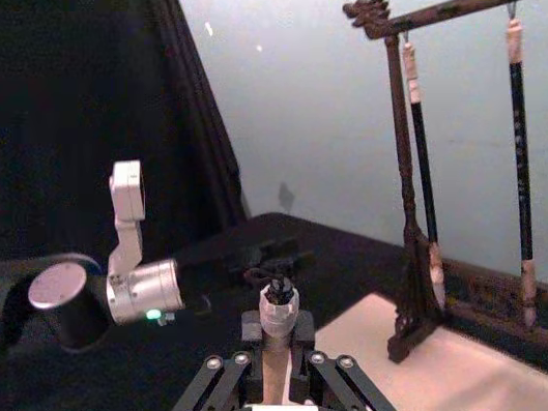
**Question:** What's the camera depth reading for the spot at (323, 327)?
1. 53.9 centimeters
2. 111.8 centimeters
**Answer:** 1. 53.9 centimeters

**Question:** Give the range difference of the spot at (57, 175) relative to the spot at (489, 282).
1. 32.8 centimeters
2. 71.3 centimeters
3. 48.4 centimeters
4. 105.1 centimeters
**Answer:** 3. 48.4 centimeters

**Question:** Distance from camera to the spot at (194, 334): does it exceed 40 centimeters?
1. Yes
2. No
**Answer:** 1. Yes

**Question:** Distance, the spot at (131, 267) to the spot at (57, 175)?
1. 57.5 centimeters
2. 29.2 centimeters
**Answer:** 1. 57.5 centimeters

